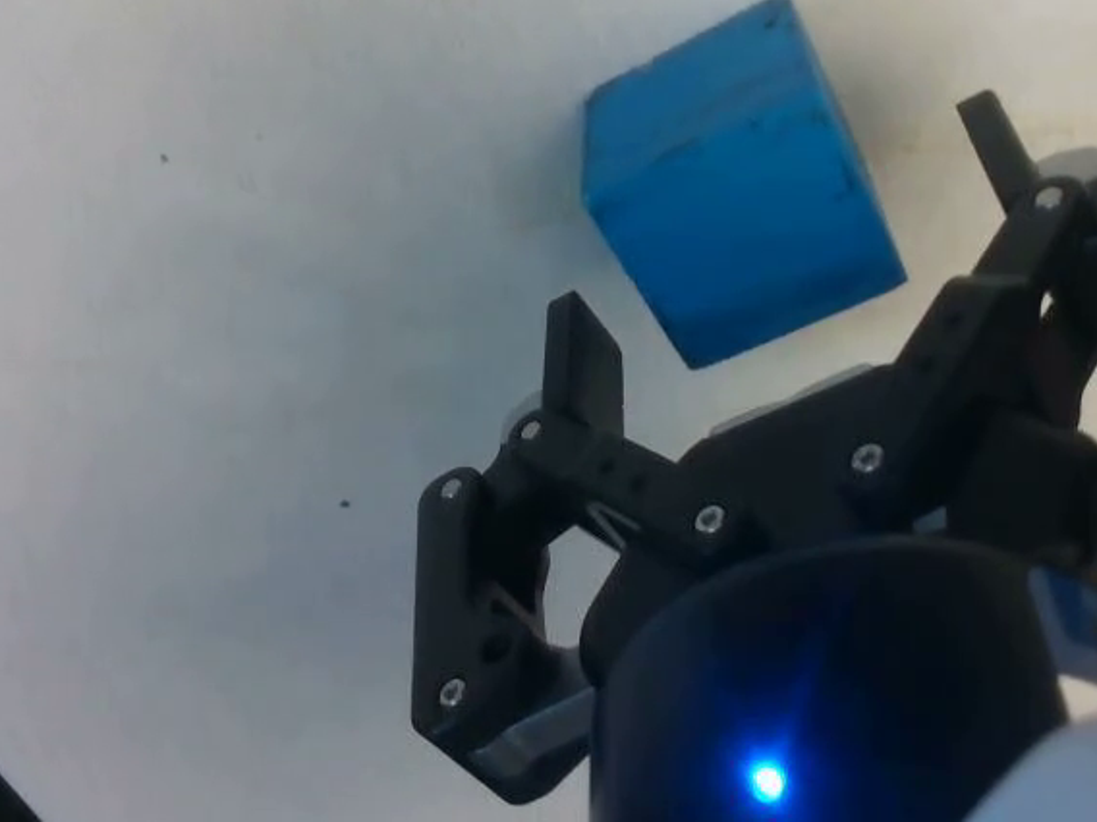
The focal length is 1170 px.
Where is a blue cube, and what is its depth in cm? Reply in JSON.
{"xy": [725, 184], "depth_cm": 22.3}
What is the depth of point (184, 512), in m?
0.346
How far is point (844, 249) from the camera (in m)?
0.231
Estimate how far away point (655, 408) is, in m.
0.322
